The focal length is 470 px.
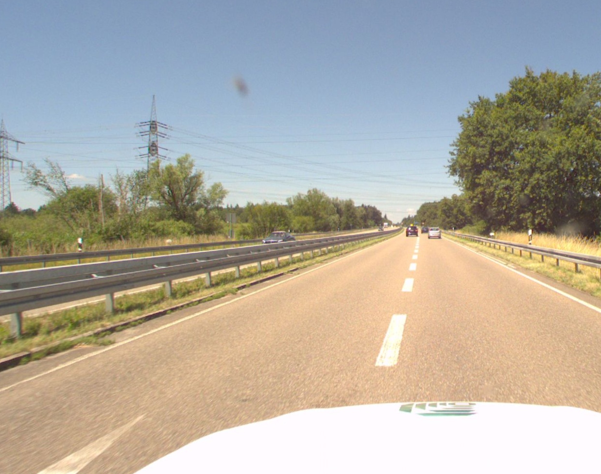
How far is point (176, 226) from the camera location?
58500 mm

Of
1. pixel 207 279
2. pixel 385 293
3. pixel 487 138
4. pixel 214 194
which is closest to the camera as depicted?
pixel 385 293

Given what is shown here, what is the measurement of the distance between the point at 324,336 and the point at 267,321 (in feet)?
5.35

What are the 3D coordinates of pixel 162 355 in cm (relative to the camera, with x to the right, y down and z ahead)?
(-157, 143, 653)

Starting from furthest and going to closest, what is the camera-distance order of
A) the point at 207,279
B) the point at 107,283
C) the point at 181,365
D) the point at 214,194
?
the point at 214,194 > the point at 207,279 > the point at 107,283 > the point at 181,365

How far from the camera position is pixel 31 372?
20.8 ft

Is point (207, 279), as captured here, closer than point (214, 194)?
Yes

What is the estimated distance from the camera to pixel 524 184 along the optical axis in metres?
34.7

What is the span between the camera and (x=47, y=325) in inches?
337

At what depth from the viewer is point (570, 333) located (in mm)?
5854

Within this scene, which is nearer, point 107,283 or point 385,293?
point 107,283

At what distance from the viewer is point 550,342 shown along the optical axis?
5.43 metres

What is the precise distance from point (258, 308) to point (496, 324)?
4.70 m

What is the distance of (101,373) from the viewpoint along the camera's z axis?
5900 millimetres

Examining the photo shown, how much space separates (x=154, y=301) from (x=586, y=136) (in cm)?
3163

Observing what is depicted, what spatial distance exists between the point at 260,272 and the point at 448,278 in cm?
674

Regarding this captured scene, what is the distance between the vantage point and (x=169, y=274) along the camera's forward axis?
37.7 ft

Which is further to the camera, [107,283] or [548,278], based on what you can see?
[548,278]

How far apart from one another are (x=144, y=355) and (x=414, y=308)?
446cm

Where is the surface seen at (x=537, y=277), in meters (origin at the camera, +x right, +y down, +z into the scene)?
(6.89, 1.20, 12.57)

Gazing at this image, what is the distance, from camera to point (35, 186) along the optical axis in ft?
154

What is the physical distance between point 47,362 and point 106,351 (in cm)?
59

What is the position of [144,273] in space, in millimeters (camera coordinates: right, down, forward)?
(-2835, 695, 10410)
